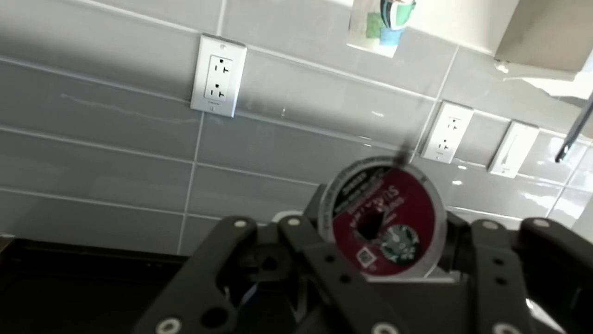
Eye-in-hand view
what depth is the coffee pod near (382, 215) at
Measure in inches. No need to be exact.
The depth of the coffee pod near (382, 215) is 6 in.
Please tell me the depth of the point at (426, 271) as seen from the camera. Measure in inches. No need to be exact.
Along the camera's viewing axis, the point at (426, 271) is 4 in out.
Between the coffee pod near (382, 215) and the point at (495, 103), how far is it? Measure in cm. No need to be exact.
As the crow flies, the point at (495, 103) to the coffee pod near (382, 215) is 63 cm.
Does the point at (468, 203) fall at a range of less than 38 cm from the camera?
Nope
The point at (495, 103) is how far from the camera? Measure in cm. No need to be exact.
Looking through the camera, the point at (495, 103) is about 65 cm away.
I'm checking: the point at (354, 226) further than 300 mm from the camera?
Nope
